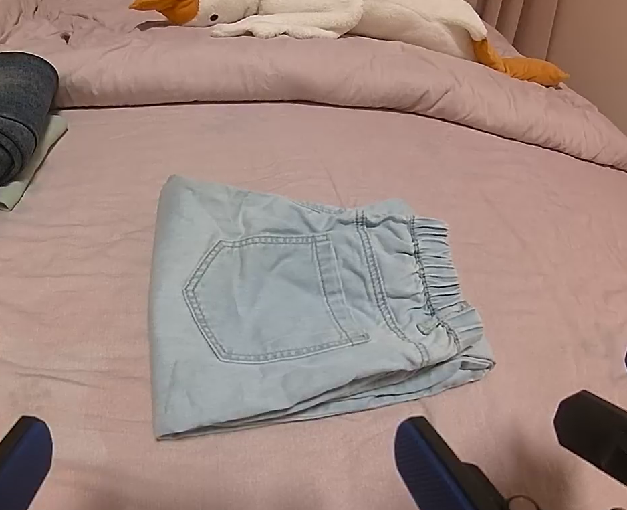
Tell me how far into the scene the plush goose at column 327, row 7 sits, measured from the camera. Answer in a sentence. The depth is 62.8cm.
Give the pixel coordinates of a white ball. There isn't a white ball in this view.
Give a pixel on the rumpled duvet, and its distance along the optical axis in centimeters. column 294, row 74, 51.6cm
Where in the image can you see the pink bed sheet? column 27, row 322
